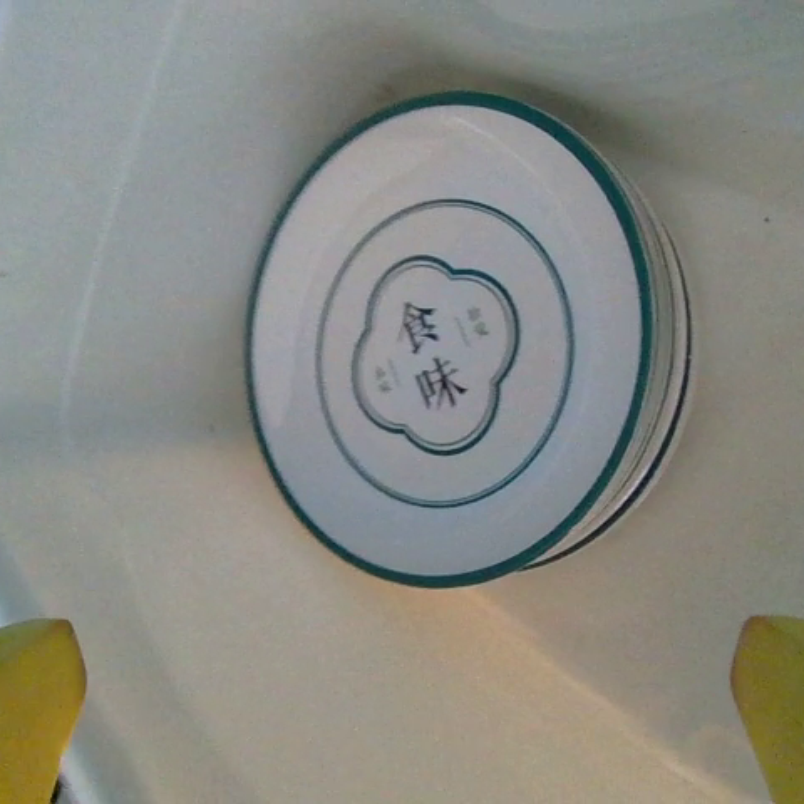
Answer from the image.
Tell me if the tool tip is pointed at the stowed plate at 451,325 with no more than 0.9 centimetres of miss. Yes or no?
no

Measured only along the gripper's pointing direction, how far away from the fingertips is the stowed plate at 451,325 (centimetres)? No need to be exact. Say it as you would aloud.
seventeen centimetres

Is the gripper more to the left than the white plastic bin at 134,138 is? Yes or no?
no

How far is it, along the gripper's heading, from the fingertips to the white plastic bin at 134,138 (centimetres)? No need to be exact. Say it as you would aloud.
eighteen centimetres

